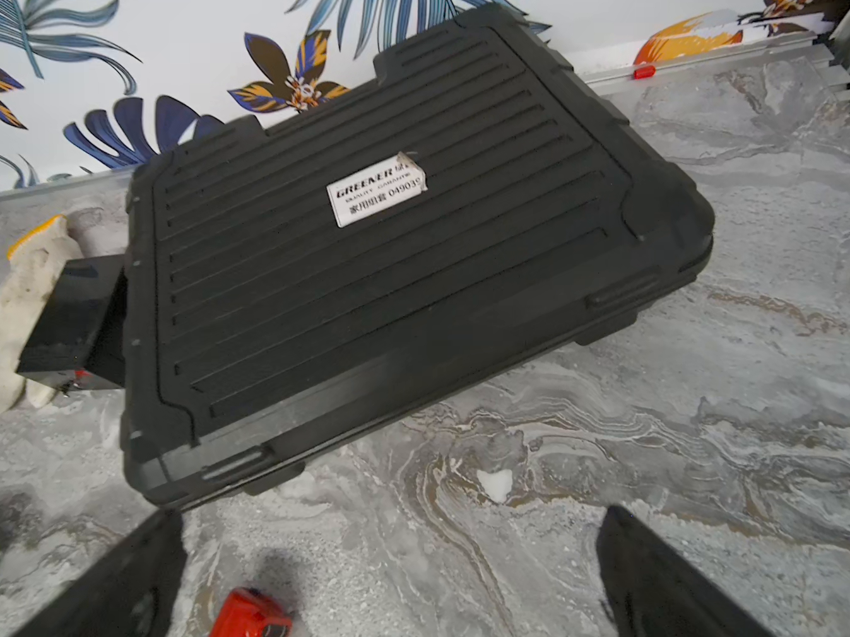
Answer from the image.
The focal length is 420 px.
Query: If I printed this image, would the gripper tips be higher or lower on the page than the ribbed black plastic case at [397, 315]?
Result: lower
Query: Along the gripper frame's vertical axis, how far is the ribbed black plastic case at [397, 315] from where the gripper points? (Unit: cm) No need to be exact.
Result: down by 3 cm
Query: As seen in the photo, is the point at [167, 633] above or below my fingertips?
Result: below
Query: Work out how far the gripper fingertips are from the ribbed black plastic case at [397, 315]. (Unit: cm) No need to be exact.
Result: 15 cm
